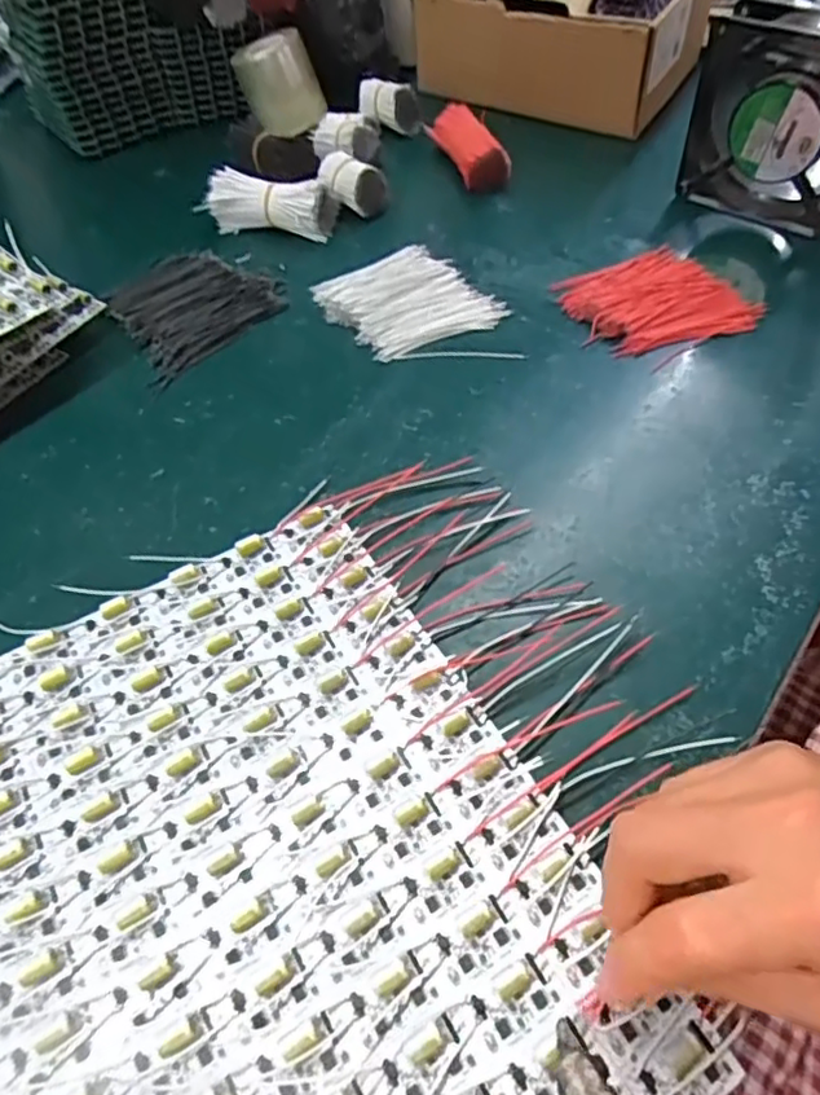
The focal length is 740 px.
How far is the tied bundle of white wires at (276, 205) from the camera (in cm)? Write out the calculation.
Edges: (204, 197), (337, 216)
True size ≈ 10.0 cm
Size in pixels = √((337 − 204)² + (216 − 197)²) = 134 px
Depth = focal length × true size ÷ size in pixels = 740 × 10.0 ÷ 134 = 55.2 cm
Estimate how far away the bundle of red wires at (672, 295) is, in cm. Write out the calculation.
Edges: (588, 340), (762, 303)
True size ≈ 11.6 cm
Size in pixels = √((762 − 588)² + (340 − 303)²) = 178 px
Depth = focal length × true size ÷ size in pixels = 740 × 11.6 ÷ 178 = 48.2 cm
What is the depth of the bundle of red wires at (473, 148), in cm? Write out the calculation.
Edges: (443, 108), (501, 188)
True size ≈ 7.9 cm
Size in pixels = √((501 − 443)² + (188 − 108)²) = 99 px
Depth = focal length × true size ÷ size in pixels = 740 × 7.9 ÷ 99 = 59.1 cm
